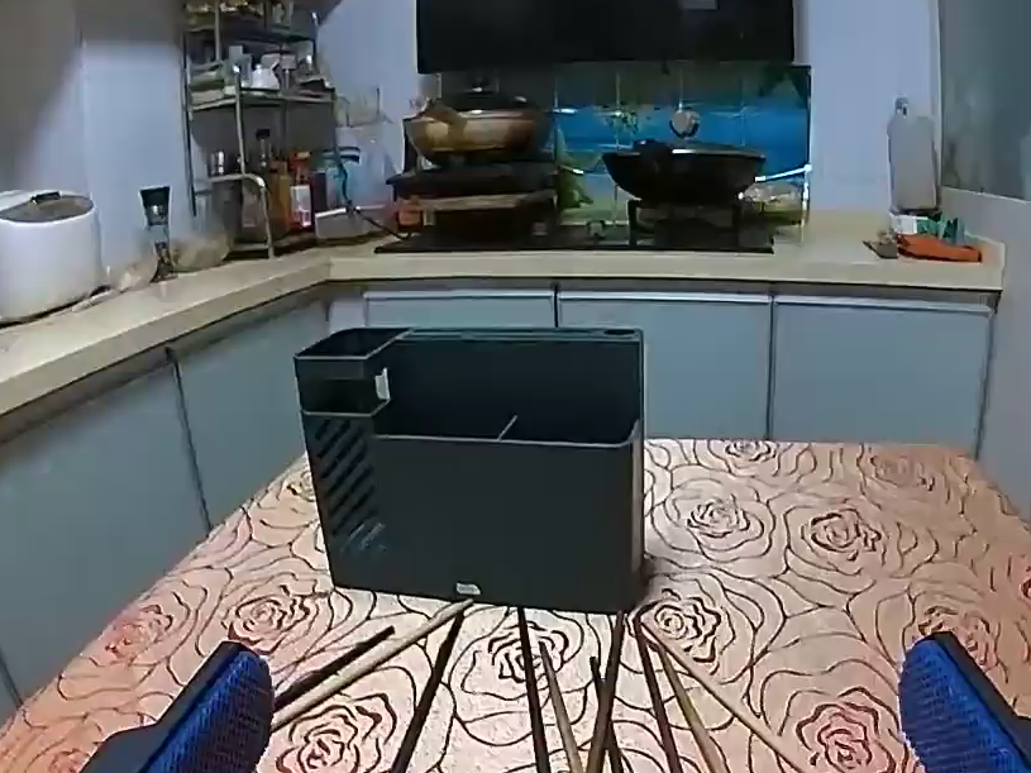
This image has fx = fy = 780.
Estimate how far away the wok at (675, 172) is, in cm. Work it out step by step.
Real size: about 28.8 cm
Edge pixels: (608, 171), (757, 175)
Size in pixels = sqrt((757 - 608)^2 + (175 - 171)^2) = 149 px
Distance = focal length * real size / size in pixels = 780 * 28.8 / 149 = 150.8 cm
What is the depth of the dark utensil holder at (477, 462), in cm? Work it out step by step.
Real size: about 17.0 cm
Edge pixels: (469, 330), (469, 597)
Size in pixels = 597 - 330 = 267 px
Distance = focal length * real size / size in pixels = 780 * 17.0 / 267 = 49.7 cm
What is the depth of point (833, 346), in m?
1.255
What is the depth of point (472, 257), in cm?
132.9
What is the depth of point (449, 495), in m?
0.468
